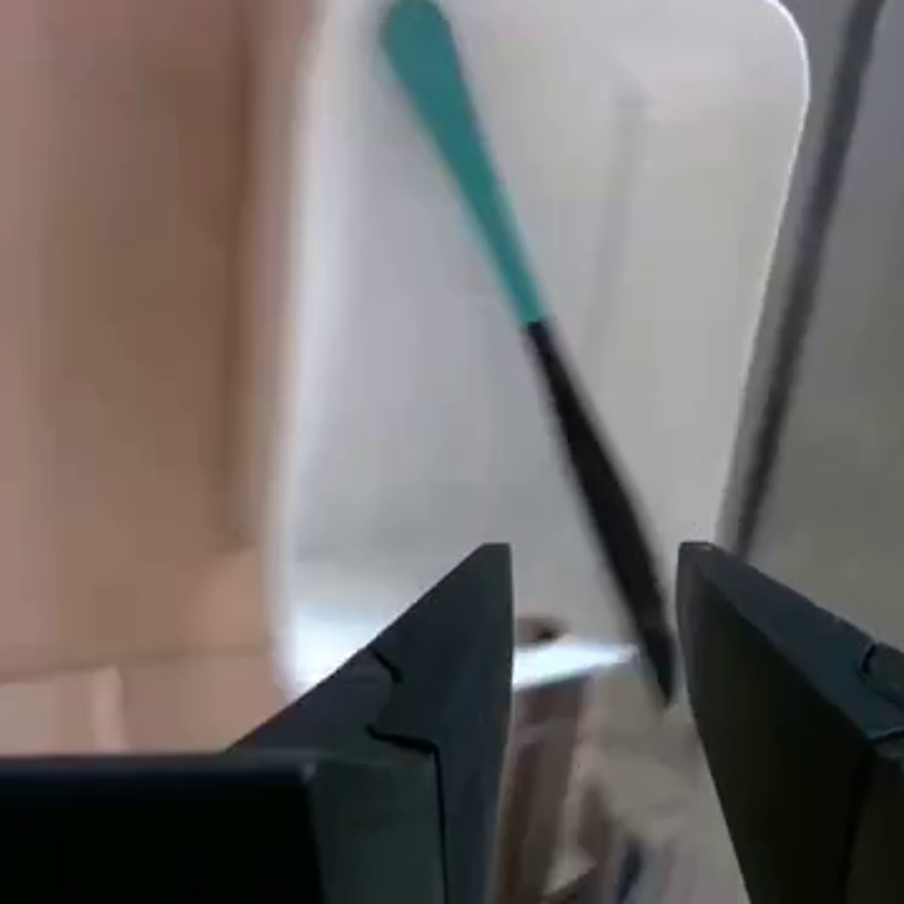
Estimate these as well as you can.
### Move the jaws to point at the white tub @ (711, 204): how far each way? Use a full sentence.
To line the gripper up with the white tub @ (711, 204), it should move 1.8 inches right and 1.4 inches up.

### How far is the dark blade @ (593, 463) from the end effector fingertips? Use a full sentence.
From the fingertips, the distance to the dark blade @ (593, 463) comes to 5.8 inches.

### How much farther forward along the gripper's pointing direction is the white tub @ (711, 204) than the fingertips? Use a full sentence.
The forward distance from the fingertips along the approach axis to the white tub @ (711, 204) is 6.6 inches.

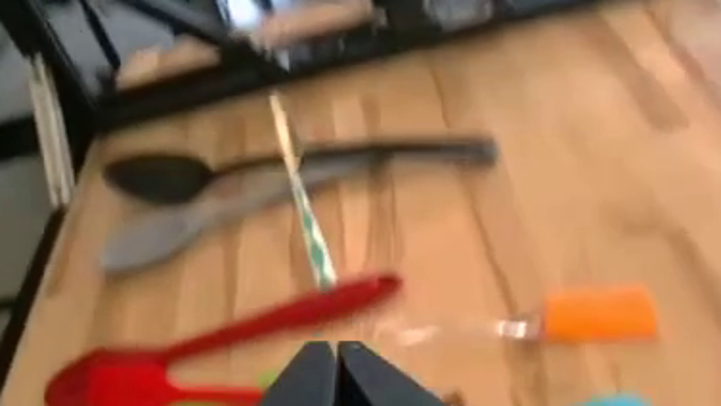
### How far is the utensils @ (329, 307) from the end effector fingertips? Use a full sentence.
From the fingertips, the distance to the utensils @ (329, 307) comes to 12.5 inches.

